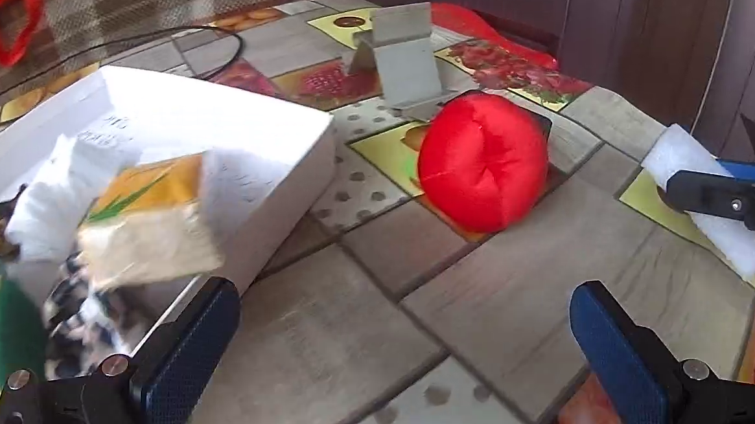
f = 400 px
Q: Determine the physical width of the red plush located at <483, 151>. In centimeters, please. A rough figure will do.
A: 7
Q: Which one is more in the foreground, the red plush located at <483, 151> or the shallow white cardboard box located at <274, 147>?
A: red plush
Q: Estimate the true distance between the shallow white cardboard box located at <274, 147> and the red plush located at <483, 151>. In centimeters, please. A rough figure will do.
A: 12
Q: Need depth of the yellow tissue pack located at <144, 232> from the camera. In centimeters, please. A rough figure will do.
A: 11
